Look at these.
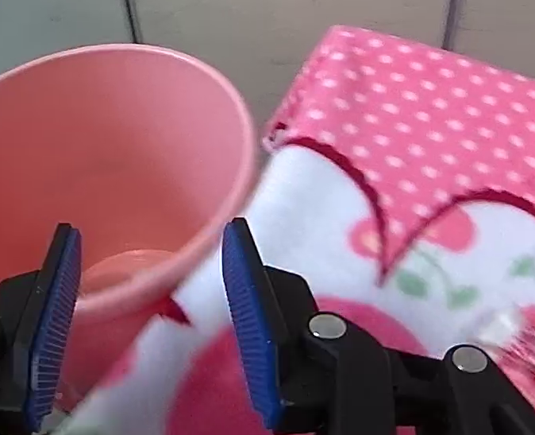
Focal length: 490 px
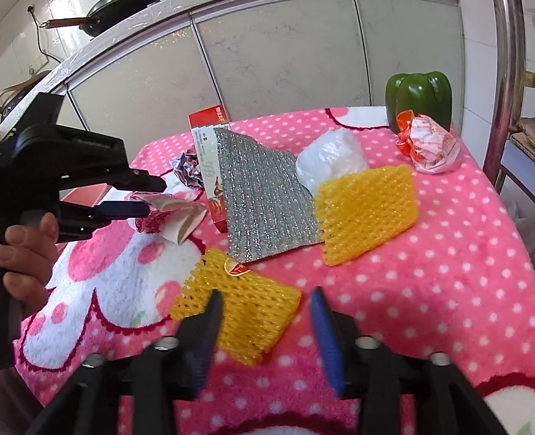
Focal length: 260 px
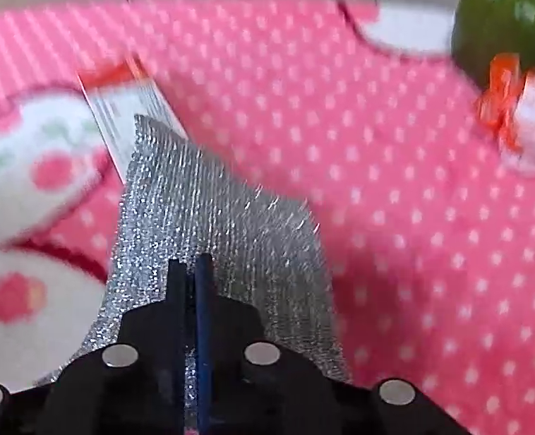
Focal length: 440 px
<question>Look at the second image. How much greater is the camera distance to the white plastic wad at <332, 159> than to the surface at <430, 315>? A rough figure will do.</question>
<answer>6 centimetres</answer>
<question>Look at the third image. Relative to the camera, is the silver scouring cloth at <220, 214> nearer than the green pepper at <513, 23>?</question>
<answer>yes</answer>
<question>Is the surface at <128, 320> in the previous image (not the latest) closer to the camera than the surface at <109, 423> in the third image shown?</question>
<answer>no</answer>
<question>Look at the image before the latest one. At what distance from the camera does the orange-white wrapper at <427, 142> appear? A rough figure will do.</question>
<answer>19 centimetres</answer>
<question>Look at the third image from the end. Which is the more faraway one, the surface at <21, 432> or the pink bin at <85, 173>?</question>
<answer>the pink bin at <85, 173></answer>
